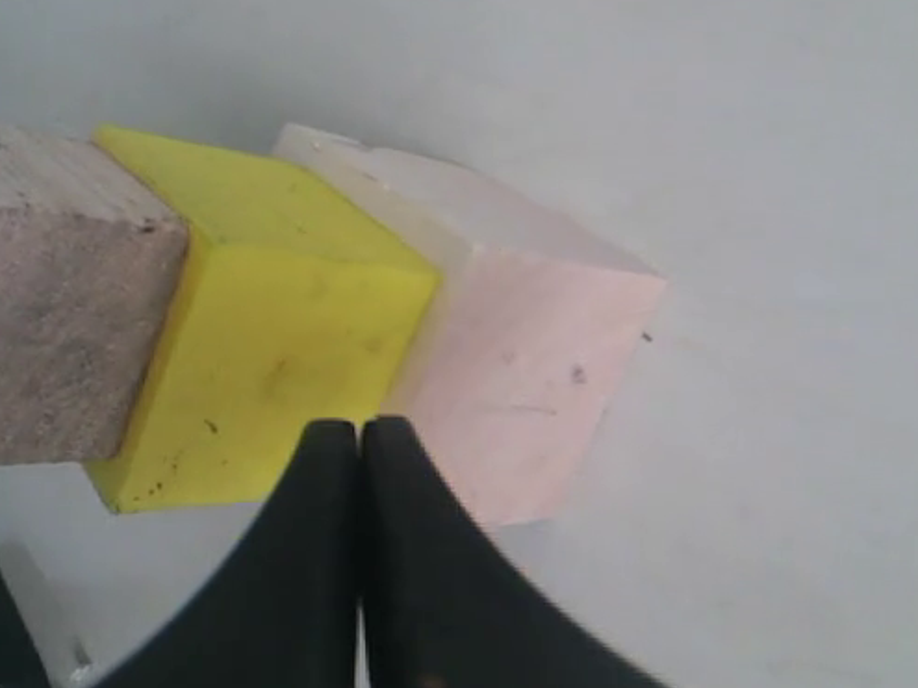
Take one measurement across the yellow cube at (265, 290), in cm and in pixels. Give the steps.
Physical size ≈ 8.2 cm
Edges: (262, 496), (267, 159)
Size in the image = √((267 - 262)² + (496 - 159)²) = 337 px
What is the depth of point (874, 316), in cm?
20.7
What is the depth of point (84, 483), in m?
0.485
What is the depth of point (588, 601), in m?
0.253
